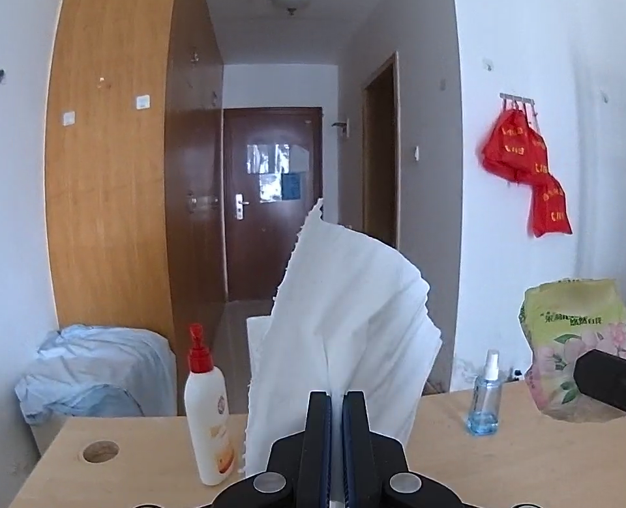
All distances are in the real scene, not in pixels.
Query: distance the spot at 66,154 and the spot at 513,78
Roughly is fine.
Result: 7 feet
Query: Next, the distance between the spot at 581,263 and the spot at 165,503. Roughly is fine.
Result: 7 feet
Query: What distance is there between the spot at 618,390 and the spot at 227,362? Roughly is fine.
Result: 9 feet
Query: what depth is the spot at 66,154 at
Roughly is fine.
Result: 5 feet
